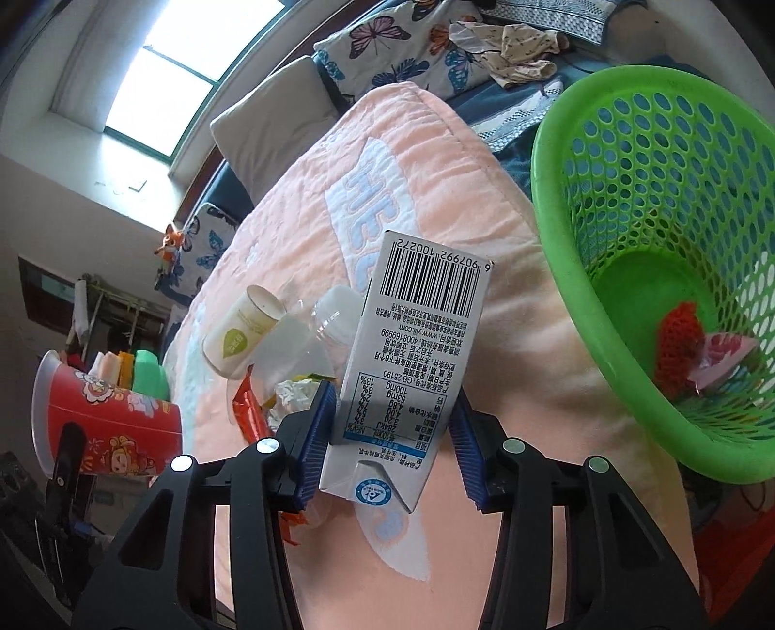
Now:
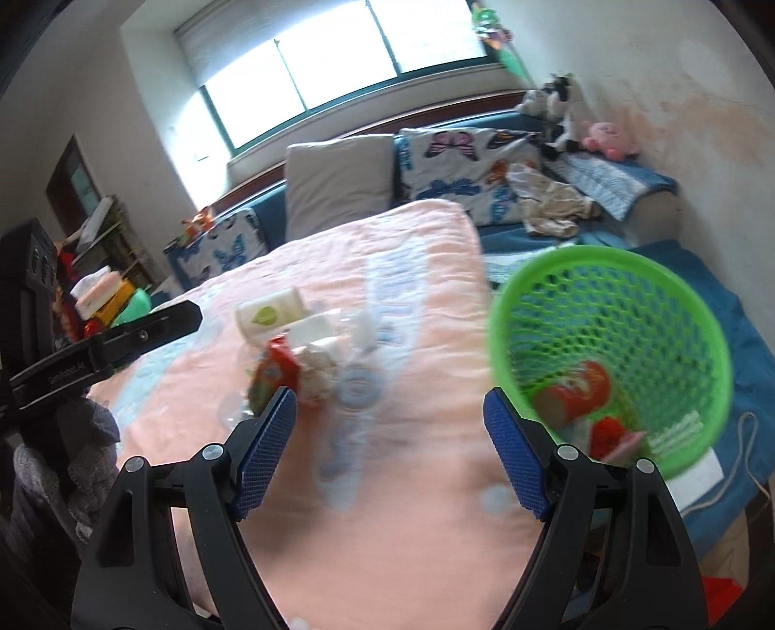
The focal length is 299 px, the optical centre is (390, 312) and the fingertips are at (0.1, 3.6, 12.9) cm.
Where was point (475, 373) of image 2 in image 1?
[553, 337]
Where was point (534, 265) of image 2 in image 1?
[565, 112]
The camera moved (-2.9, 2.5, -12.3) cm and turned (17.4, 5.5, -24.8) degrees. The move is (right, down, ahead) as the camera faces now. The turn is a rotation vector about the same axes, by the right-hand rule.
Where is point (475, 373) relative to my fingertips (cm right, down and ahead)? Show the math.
Match in image 1: (553, 337)
Lens distortion: significant, but it mostly cancels in the depth
Corrected for the turn = (553, 337) rotated by (-17.4, -5.5, 24.8) degrees = (487, 495)
Parallax in y = 495 - 373 = 122 px
Pixels from centre = 495 - 312 = 183 px
Depth = (focal length · move down - pixels from centre · move ahead) / parallax = (299 · 2.5 - 183 · (-12.3)) / 122 = (747.5 - (-2250.9)) / 122 = 2998.4 / 122 = 24.6 cm
Right of the camera ≈ 7.3 cm
Down from the camera ≈ 5.3 cm
From the fingertips = (right, down, depth) - fingertips = (7.3, 5.3, 24.6) - (0.1, 3.6, 12.9) = (7.2, 1.7, 11.7) cm
Between the fingers? no
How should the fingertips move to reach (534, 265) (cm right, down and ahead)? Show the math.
Match in image 1: (565, 112)
Lens distortion: too large to triangulate
Depth ≈ 28.8 cm
Right of the camera ≈ 15.4 cm
Down from the camera ≈ -5.0 cm
From the fingertips = (right, down, depth) - fingertips = (15.4, -5.0, 28.8) - (0.1, 3.6, 12.9) = (15.3, -8.6, 15.9) cm
Between the fingers? no
